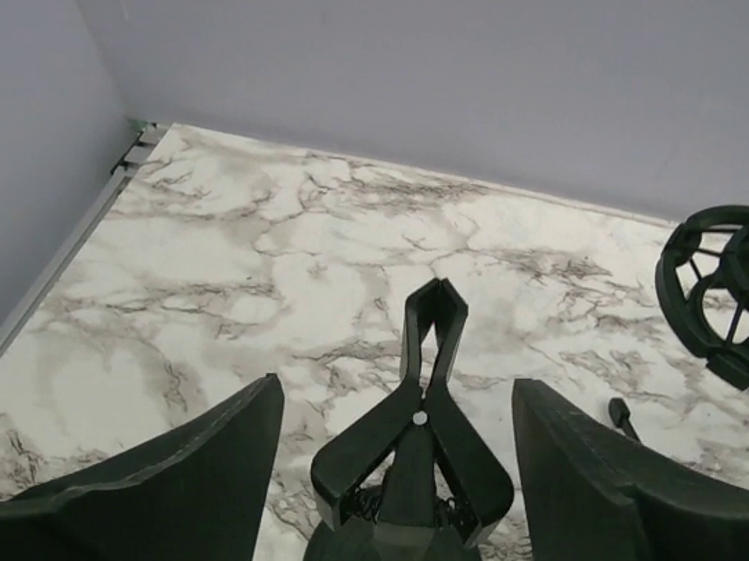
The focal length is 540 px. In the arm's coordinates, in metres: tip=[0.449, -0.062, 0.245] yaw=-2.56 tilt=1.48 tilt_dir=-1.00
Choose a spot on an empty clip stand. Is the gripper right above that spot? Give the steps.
Empty clip stand: at (411, 451)
Where the gripper would land: (402, 394)
Gap right in the image ≈ 0.003 m
Gap up in the image ≈ -0.016 m
Image right, in the arm's axes = (cos(yaw), sin(yaw)) = (cos(-2.56), sin(-2.56)) = (-0.836, -0.549)
Image up, in the arm's axes = (-sin(yaw), cos(yaw)) = (0.549, -0.836)
Move = gap right * image right + gap up * image up = 0.003 * (-0.836, -0.549) + (-0.016) * (0.549, -0.836) = (-0.011, 0.012) m
Goal = tip + move = (0.449, -0.062) + (-0.011, 0.012) = (0.438, -0.050) m
Distance to move = sqrt((-0.011)^2 + 0.012^2) = 0.016 m
Lined up (within 0.02 m)? 0.016 < 0.02, so yes
